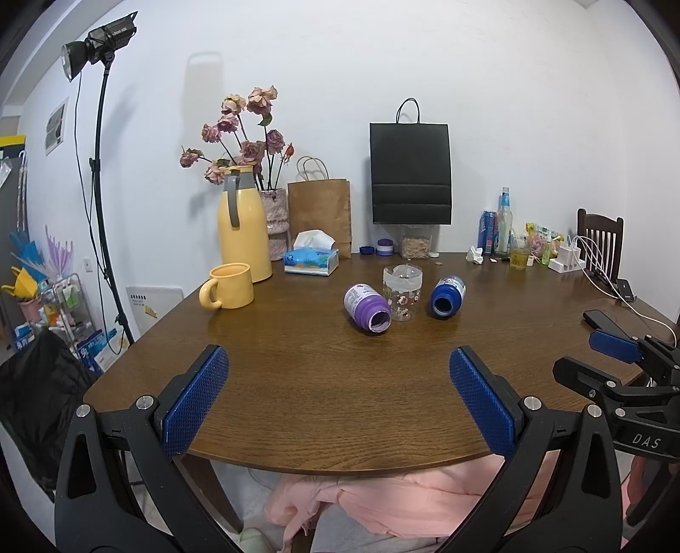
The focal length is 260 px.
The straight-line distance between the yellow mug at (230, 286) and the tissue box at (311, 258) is 25.5 cm.
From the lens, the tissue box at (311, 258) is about 70.6 cm away.
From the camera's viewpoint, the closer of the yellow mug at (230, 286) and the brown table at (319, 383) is the brown table.
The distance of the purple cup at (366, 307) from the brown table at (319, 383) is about 14.7 cm.
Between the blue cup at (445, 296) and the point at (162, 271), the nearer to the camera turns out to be the blue cup at (445, 296).
